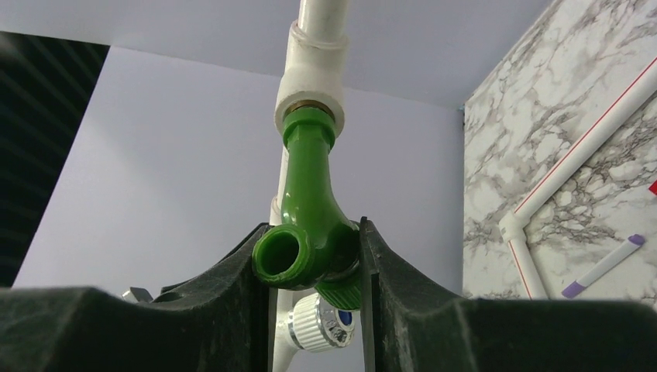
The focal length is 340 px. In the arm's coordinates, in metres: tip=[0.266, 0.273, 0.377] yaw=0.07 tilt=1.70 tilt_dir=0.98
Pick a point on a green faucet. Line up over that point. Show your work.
Green faucet: at (306, 194)
Going straight down, the gripper lands: right of the picture
Gap right in the picture ≈ 0.017 m (measured in the arm's xy plane; from this camera angle, the point appears left of the landing spot)
Gap up in the picture ≈ -0.012 m
Picture right, in the arm's axes = (cos(yaw), sin(yaw)) = (cos(0.07), sin(0.07)) = (0.998, 0.070)
Picture up, in the arm's axes = (-sin(yaw), cos(yaw)) = (-0.070, 0.998)
Move = gap right · picture right + gap up · picture up = 0.017 · (0.998, 0.070) + (-0.012) · (-0.070, 0.998) = (0.018, -0.011) m
Goal = tip + move = (0.266, 0.273) + (0.018, -0.011) = (0.284, 0.262) m
Distance to move = √(0.018² + (-0.011)²) = 0.021 m
Lined up before the move (within 0.02 m)? 0.021 ≥ 0.02, so no
